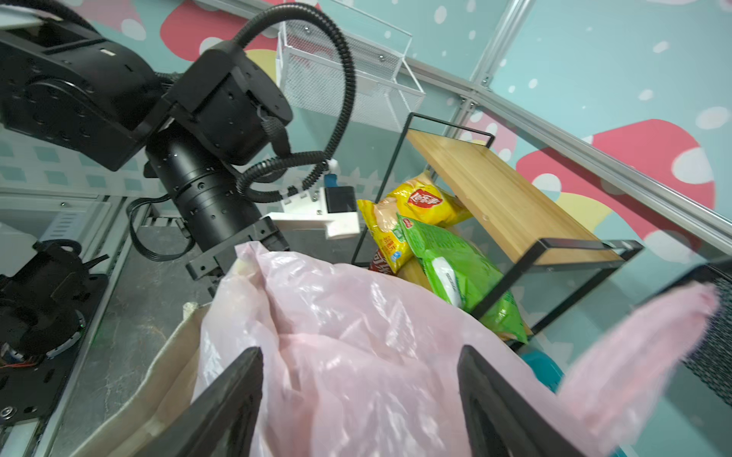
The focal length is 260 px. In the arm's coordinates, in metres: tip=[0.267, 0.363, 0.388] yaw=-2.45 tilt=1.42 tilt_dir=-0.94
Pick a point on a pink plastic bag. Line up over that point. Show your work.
Pink plastic bag: pixel (359, 338)
Going straight down, the gripper lands at: (335, 396)
Offset right in the image ≈ 0.013 m
Offset up in the image ≈ 0.030 m
Image right, in the arm's axes = (cos(yaw), sin(yaw)) = (cos(-2.45), sin(-2.45)) = (-0.770, -0.638)
Image up, in the arm's axes = (-sin(yaw), cos(yaw)) = (0.638, -0.770)
Move = offset right × image right + offset up × image up = 0.013 × (-0.770, -0.638) + 0.030 × (0.638, -0.770) = (0.009, -0.031) m
Target = tip + move = (0.267, 0.363) + (0.009, -0.031) = (0.276, 0.332) m
Distance to move = √(0.009² + (-0.031)²) = 0.032 m
Lined up to begin with (within 0.02 m)? 0.032 ≥ 0.02, so no
